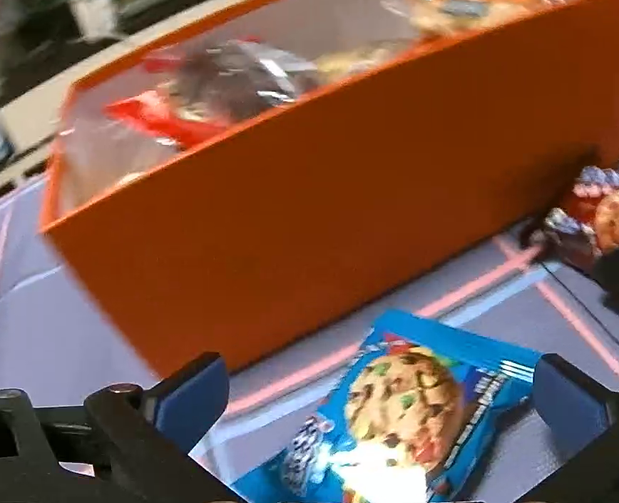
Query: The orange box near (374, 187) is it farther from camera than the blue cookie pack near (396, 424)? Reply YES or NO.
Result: YES
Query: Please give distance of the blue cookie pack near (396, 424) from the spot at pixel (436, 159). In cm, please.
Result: 10.1
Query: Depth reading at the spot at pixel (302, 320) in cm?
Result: 22.2
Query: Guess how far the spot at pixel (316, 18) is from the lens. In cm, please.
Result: 31.3
